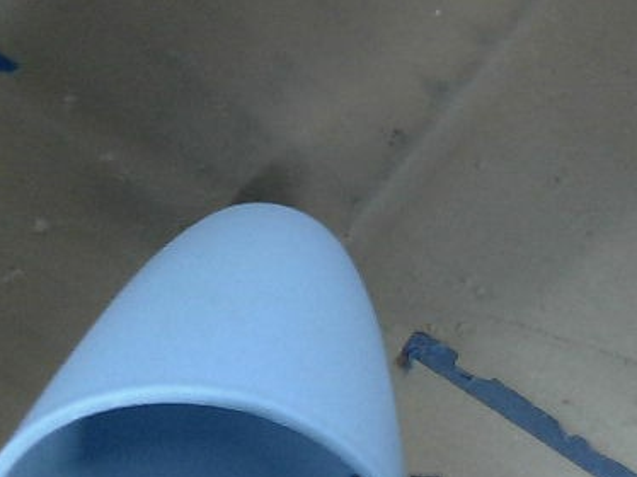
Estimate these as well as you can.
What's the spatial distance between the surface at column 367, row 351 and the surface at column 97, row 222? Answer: 110 mm
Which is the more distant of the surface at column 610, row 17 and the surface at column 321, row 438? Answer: The surface at column 610, row 17
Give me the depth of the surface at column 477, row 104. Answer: 233 mm
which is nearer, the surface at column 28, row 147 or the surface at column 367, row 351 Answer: The surface at column 367, row 351
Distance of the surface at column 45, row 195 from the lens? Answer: 239 mm
